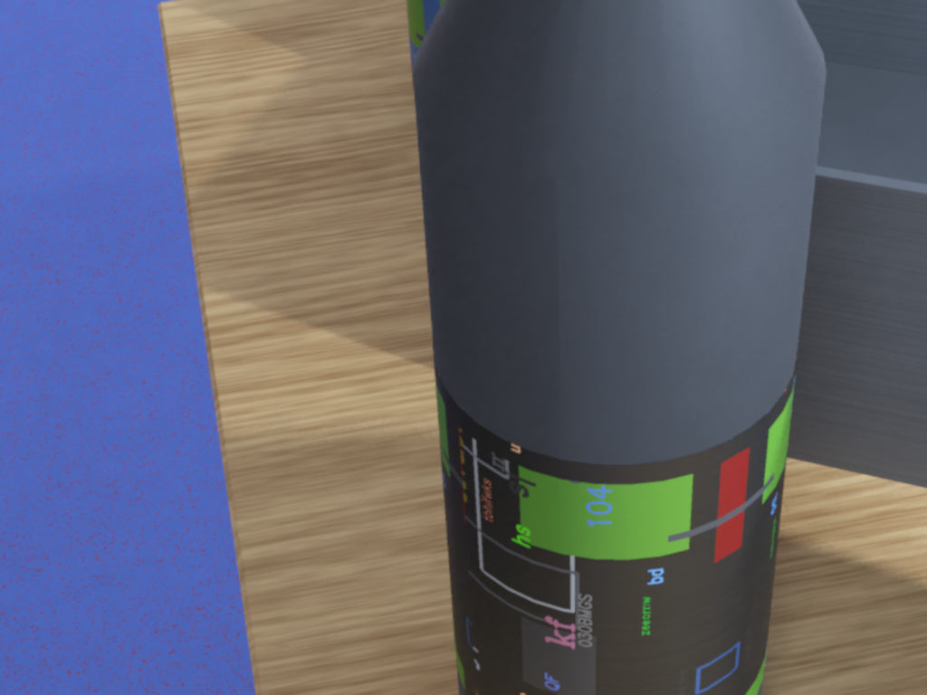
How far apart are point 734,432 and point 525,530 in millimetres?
56

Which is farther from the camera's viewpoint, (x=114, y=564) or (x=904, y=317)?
(x=114, y=564)

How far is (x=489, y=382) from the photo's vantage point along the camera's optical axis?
39.4 cm

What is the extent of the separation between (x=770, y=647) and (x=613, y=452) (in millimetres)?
184

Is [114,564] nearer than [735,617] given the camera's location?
No

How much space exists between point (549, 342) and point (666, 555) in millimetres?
71

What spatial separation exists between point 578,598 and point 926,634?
0.571 ft

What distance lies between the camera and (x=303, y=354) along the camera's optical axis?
0.666m

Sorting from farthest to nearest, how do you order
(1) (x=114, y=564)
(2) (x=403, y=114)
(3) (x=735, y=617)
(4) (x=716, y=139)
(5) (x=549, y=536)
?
(1) (x=114, y=564)
(2) (x=403, y=114)
(3) (x=735, y=617)
(5) (x=549, y=536)
(4) (x=716, y=139)

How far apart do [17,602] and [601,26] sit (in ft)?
4.339

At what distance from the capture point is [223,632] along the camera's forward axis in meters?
1.521

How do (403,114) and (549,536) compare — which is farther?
(403,114)

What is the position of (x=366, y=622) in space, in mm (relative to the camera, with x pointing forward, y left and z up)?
(565, 31, -88)

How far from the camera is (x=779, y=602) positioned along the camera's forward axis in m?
0.563

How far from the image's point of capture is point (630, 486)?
15.68 inches

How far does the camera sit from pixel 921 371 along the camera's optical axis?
568 mm

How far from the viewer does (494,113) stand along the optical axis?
1.149 ft

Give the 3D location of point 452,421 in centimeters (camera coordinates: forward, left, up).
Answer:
(41.9, 0.3, -1.8)

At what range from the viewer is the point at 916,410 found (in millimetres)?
579

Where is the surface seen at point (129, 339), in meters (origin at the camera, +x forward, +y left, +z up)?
(1.827, 0.347, 0.008)

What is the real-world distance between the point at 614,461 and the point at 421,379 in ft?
0.866

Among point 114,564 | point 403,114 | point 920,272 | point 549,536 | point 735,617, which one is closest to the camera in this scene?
point 549,536

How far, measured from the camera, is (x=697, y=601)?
1.411 ft
